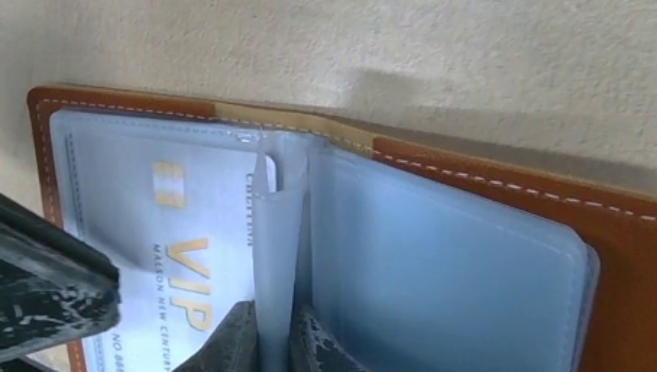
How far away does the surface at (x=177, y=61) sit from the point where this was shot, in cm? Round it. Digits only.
15
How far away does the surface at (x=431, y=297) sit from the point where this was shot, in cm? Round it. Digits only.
12
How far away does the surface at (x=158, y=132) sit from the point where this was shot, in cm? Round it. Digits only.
14
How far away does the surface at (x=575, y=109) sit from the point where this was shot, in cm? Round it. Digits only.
11
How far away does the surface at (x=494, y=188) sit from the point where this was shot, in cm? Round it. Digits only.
12
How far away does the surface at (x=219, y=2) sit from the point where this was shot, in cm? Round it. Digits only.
14
